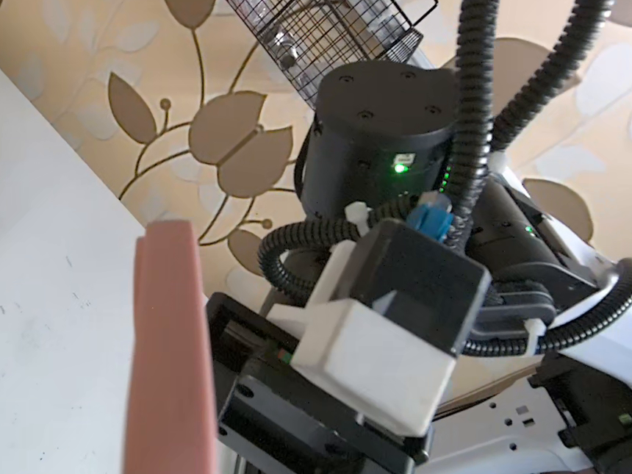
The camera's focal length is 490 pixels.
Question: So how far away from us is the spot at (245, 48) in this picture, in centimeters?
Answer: 66.5 centimeters.

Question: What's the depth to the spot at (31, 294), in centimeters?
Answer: 46.2 centimeters.

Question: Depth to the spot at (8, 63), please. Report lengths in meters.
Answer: 0.659 meters.

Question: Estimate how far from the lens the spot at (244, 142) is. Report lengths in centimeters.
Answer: 72.0 centimeters.

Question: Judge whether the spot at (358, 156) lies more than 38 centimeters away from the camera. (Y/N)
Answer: N.

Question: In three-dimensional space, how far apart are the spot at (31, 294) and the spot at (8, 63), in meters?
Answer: 0.407 meters.

